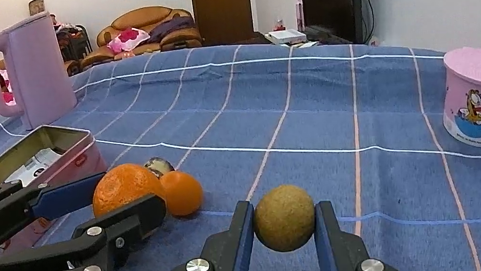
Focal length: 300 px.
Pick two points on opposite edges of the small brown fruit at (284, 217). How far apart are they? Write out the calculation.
True size ≈ 2.7 cm
Edge pixels: (284, 184), (284, 252)
Size in the image = 252 - 184 = 68 px
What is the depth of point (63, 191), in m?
0.14
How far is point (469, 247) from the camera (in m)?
0.17
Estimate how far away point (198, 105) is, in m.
0.42
